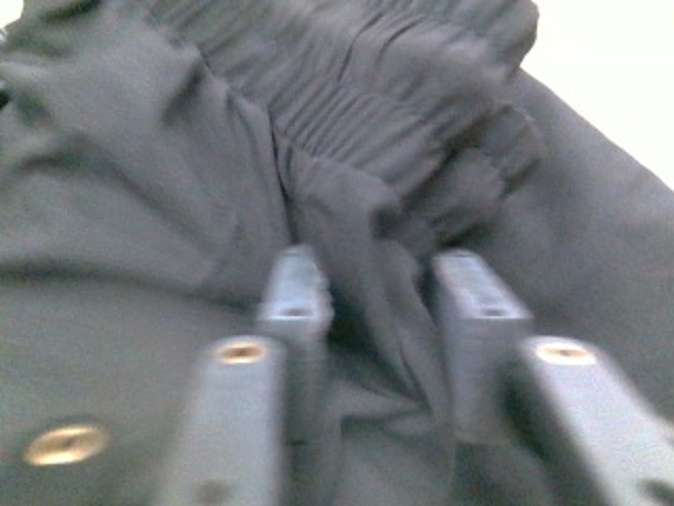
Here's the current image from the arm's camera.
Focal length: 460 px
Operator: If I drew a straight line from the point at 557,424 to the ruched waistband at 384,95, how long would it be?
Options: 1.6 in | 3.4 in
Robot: 3.4 in
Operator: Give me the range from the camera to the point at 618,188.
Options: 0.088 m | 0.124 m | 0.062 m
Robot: 0.124 m
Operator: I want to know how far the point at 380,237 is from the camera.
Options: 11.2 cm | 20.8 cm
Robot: 11.2 cm
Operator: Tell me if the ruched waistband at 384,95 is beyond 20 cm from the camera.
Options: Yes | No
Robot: No
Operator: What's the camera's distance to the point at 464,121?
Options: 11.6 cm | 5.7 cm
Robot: 11.6 cm
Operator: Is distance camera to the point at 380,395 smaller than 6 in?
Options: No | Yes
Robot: Yes
